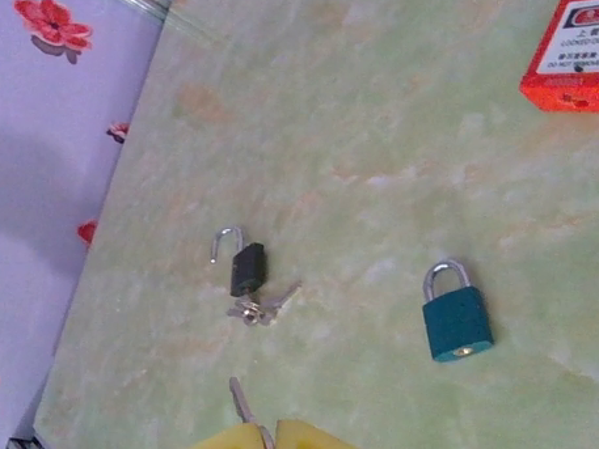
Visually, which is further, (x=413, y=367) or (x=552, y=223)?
(x=413, y=367)

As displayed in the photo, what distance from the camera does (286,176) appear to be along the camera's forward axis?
366 millimetres

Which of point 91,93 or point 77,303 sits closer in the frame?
point 77,303

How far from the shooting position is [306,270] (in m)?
0.310

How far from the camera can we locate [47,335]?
731 millimetres

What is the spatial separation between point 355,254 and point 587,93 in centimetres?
13.0

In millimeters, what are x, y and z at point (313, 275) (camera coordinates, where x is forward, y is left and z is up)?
(302, -8, -30)

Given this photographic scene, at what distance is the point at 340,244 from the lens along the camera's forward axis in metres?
0.295

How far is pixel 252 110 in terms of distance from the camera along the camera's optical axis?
446 millimetres

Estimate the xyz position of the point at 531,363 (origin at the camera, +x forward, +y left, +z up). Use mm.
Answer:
(190, -84, -51)

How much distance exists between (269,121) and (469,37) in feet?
0.590

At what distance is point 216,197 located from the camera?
43.9cm

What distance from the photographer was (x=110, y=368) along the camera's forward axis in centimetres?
49.0

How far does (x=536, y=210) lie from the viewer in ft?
0.694

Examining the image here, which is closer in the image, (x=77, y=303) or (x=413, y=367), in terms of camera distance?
(x=413, y=367)

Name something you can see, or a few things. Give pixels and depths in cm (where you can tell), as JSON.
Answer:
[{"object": "small teal padlock", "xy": [456, 314], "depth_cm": 20.8}, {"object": "silver key", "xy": [241, 403]}, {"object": "black padlock", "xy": [247, 266], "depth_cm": 33.7}]

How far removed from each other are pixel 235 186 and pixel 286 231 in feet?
0.319

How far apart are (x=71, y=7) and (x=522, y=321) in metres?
0.843
